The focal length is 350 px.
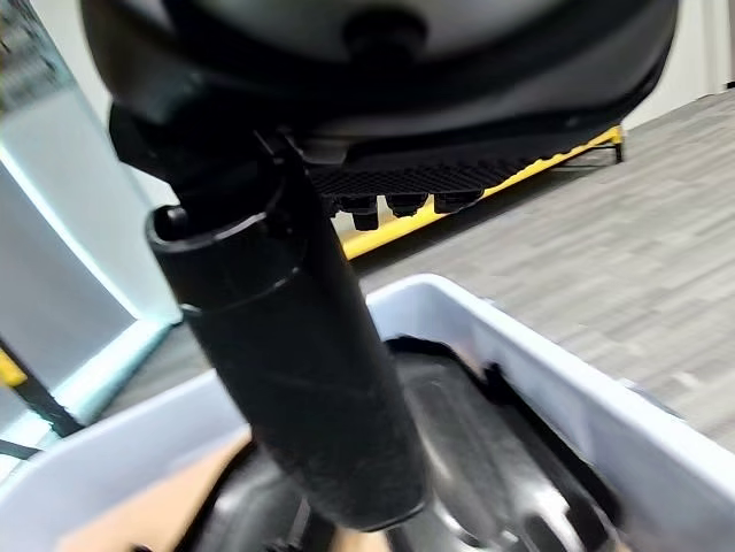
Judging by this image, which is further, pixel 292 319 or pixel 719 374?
pixel 719 374

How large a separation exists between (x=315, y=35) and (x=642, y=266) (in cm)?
125.8

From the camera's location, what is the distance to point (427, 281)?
39.5 cm

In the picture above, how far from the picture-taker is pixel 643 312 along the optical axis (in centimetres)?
86.0

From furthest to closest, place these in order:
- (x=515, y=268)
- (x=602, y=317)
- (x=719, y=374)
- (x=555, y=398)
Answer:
(x=515, y=268) > (x=602, y=317) > (x=719, y=374) > (x=555, y=398)

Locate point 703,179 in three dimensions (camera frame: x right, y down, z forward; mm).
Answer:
(1281, -408, 1308)

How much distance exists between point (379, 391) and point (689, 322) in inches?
40.10

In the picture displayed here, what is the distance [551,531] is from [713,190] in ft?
5.202

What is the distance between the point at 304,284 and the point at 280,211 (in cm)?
1.3

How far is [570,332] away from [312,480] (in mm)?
982

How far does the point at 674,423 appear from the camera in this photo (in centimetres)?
15.4

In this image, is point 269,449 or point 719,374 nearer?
point 269,449

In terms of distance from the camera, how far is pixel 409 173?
0.065 m

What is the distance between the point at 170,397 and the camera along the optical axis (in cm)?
39.3

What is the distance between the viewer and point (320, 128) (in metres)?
0.052

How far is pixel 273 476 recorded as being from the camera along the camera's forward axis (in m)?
0.292

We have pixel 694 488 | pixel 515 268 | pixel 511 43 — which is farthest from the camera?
pixel 515 268

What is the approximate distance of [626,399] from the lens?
0.174 meters

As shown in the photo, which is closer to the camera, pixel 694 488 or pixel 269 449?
pixel 269 449

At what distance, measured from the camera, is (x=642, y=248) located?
1079mm

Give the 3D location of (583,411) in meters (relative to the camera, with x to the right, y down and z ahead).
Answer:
(0.124, 0.071, 0.198)

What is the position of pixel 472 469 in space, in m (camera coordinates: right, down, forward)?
(0.076, 0.130, 0.248)

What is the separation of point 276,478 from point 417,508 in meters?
0.246
